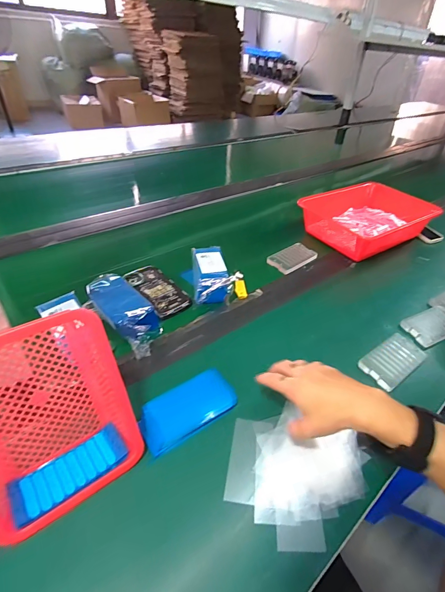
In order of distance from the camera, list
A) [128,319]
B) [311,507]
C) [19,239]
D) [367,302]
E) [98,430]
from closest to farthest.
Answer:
[311,507]
[98,430]
[128,319]
[367,302]
[19,239]

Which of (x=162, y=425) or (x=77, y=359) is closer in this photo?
(x=77, y=359)

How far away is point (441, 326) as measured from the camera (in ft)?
2.034

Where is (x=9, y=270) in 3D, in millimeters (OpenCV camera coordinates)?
(-766, -98, 1269)

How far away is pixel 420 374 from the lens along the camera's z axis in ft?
1.795

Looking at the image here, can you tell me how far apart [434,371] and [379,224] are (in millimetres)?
481

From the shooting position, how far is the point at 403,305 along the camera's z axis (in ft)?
2.146

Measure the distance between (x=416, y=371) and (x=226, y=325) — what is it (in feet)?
1.146

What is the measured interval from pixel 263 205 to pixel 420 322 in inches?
63.94

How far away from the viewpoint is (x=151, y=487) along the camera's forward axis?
0.557 m

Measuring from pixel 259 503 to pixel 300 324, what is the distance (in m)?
0.298

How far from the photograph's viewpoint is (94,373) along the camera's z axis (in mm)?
434

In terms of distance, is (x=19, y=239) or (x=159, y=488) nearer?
(x=159, y=488)

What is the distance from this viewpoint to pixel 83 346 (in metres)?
0.415

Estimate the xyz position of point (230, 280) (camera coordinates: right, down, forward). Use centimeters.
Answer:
(1.6, -3.0, 58.7)

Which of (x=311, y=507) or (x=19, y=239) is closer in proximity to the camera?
(x=311, y=507)

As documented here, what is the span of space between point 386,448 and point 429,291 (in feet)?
1.629

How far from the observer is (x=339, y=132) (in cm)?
188.6

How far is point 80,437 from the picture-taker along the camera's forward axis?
0.451 m

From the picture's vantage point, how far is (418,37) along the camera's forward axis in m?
1.886

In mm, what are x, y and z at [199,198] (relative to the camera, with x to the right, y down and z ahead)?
(-67, -312, 1023)

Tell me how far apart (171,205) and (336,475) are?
80.4 cm

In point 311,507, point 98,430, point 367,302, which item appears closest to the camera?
point 311,507
